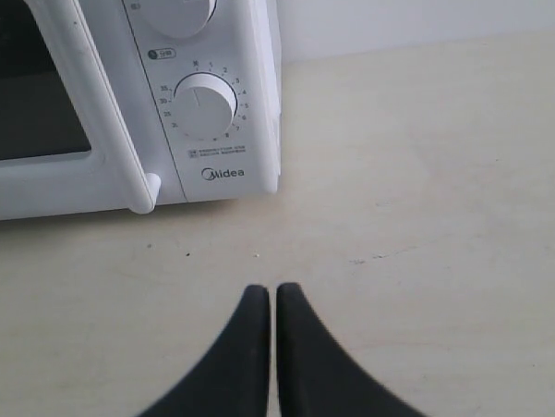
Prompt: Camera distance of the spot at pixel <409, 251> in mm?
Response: approx. 346 mm

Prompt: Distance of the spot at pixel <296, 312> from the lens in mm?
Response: approx. 99 mm

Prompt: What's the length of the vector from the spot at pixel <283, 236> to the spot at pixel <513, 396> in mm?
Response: approx. 190 mm

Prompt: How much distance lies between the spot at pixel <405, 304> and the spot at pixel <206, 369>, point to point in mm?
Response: approx. 254 mm

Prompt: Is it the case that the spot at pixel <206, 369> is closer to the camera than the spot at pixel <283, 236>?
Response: yep

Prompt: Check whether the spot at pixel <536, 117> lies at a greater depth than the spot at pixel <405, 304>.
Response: yep

